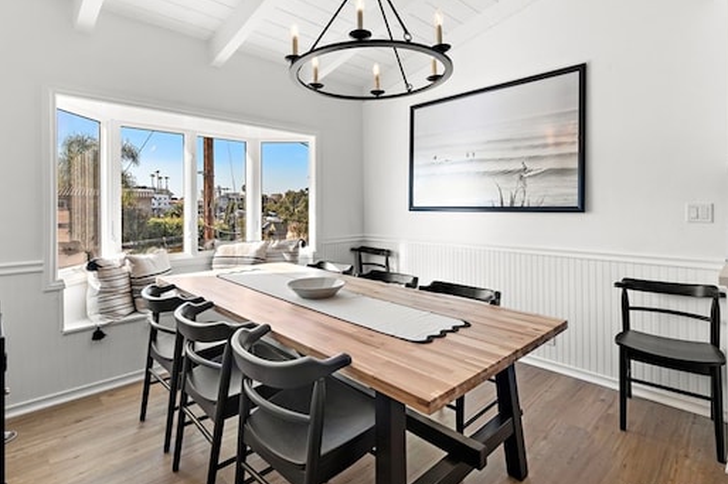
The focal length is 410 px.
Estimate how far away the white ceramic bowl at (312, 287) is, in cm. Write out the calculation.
Endpoints: (288, 284), (344, 284)
Physical span ≈ 30.0 cm
Span in pixels = 344 - 288 = 56 px
Distance = focal length * physical span / span in pixels = 410 * 30.0 / 56 = 219.6 cm
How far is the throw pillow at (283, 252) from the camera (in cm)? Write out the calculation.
Endpoints: (265, 250), (300, 251)
Physical span ≈ 33.1 cm
Span in pixels = sqrt((300 - 265)^2 + (251 - 250)^2) = 35 px
Distance = focal length * physical span / span in pixels = 410 * 33.1 / 35 = 387.7 cm
